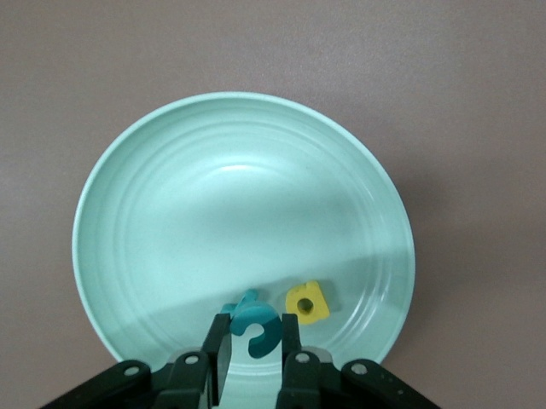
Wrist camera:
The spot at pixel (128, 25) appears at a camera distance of 7.7 in.
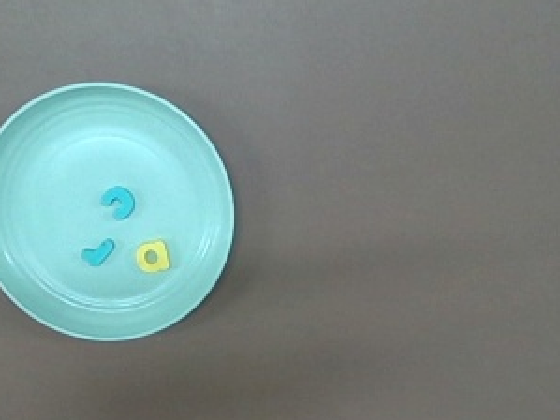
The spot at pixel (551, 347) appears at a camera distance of 24.8 in.
